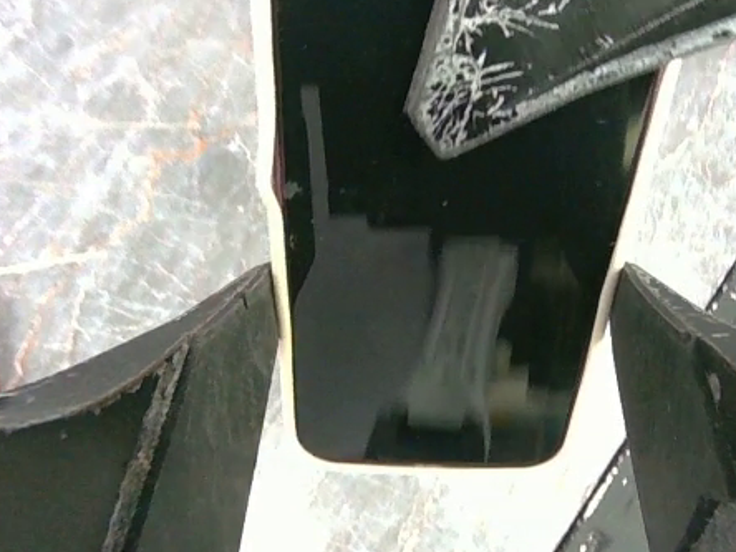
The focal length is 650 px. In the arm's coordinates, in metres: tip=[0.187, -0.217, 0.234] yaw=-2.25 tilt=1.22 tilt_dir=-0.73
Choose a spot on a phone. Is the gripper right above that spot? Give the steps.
Phone: pixel (443, 280)
Spot straight below the gripper: (448, 280)
Offset right in the picture ≈ -0.002 m
Offset up in the picture ≈ -0.003 m
Picture right, in the arm's axes = (cos(yaw), sin(yaw)) = (cos(-2.25), sin(-2.25)) = (-0.628, -0.778)
Picture up, in the arm's axes = (-sin(yaw), cos(yaw)) = (0.778, -0.628)
Move = offset right × picture right + offset up × picture up = -0.002 × (-0.628, -0.778) + (-0.003) × (0.778, -0.628) = (-0.001, 0.003) m
Target = tip + move = (0.187, -0.217) + (-0.001, 0.003) = (0.186, -0.214) m
Length of the move = √((-0.001)² + 0.003²) = 0.003 m
Lined up (within 0.02 m)? 0.003 < 0.02, so yes
